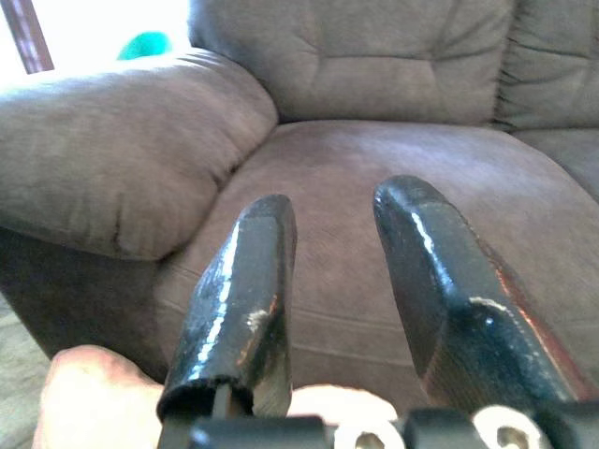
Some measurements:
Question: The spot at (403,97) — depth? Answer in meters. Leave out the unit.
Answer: 0.735

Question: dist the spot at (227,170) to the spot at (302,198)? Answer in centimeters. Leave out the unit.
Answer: 11.5

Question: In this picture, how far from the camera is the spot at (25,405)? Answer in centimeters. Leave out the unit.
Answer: 69.9

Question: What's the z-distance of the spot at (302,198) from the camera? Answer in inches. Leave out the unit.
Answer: 17.4

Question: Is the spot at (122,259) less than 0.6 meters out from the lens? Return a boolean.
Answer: true

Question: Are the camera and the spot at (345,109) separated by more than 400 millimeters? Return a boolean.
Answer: true

